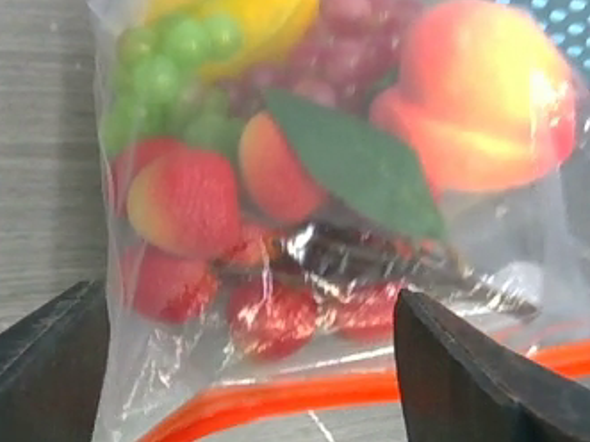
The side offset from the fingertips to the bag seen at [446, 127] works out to 2.9 inches to the right.
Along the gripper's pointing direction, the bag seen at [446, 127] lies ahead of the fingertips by 4.5 inches.
